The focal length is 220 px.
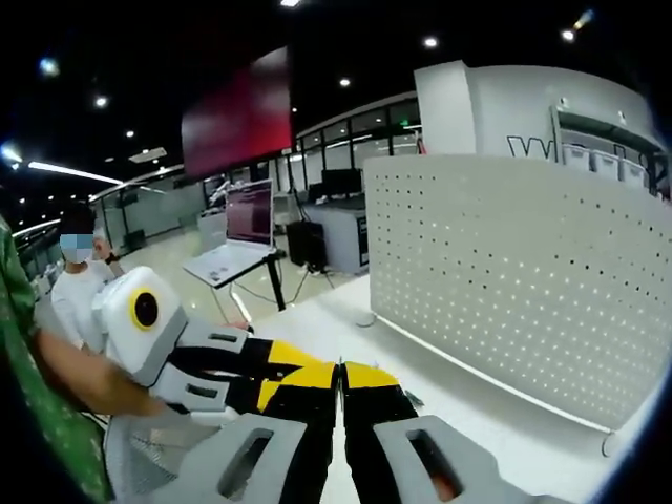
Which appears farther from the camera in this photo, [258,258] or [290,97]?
[258,258]

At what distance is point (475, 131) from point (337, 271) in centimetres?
233.9

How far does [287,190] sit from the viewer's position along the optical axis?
5.60 meters

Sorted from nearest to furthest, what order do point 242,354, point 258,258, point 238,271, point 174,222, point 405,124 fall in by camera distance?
point 242,354 → point 238,271 → point 258,258 → point 405,124 → point 174,222

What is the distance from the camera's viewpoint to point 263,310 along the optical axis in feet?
6.95

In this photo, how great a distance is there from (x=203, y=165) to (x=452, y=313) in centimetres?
90.6

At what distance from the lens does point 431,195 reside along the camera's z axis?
32.3cm

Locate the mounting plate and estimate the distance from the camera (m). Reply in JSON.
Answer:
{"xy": [515, 284], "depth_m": 0.240}

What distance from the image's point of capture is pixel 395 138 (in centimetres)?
341.2

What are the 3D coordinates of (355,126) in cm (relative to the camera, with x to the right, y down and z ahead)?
(32.9, -276.8, 400.4)

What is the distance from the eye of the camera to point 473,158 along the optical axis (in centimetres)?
24.3

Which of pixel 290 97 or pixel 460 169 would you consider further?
pixel 290 97

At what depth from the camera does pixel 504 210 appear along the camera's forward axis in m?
0.23

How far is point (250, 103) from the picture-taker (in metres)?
0.50

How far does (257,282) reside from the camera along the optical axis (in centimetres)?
268.3

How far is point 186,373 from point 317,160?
5.44 m

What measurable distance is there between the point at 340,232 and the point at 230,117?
1941 millimetres

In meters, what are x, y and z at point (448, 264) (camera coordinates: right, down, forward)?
(0.178, 0.007, 0.332)
